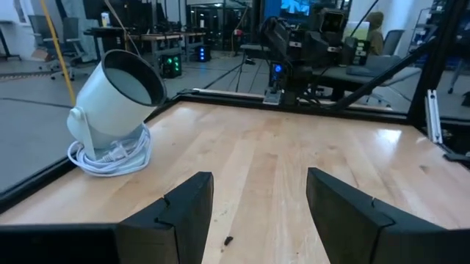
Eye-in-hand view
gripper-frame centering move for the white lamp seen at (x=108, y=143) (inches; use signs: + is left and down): (+9, +4)
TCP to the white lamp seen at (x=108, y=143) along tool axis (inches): 11
